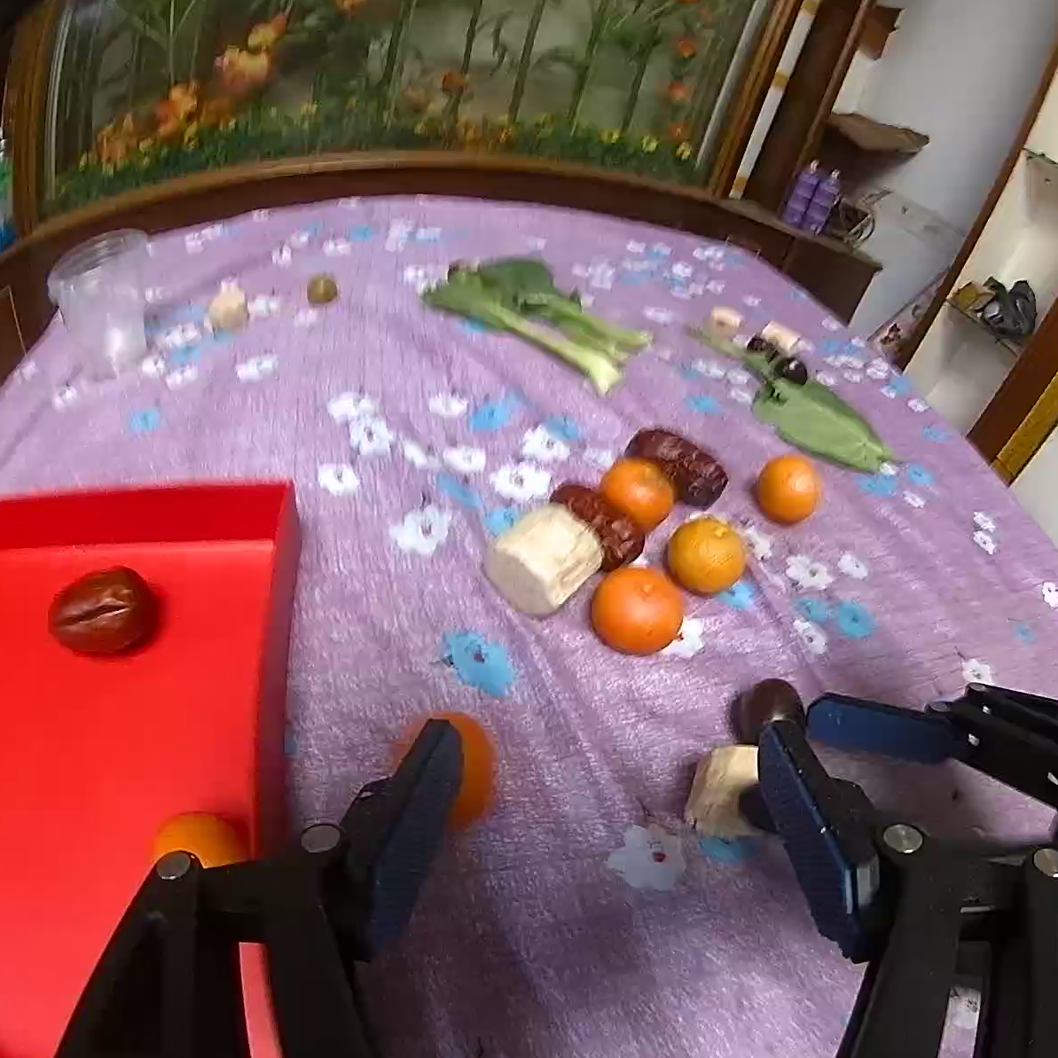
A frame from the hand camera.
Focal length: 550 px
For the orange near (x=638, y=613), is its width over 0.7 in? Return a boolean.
true
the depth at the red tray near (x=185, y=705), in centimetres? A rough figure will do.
14 cm
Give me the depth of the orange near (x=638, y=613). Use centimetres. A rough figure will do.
19 cm
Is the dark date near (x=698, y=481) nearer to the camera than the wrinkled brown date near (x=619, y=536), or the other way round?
the wrinkled brown date
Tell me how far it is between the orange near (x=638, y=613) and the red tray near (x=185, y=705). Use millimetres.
166 mm
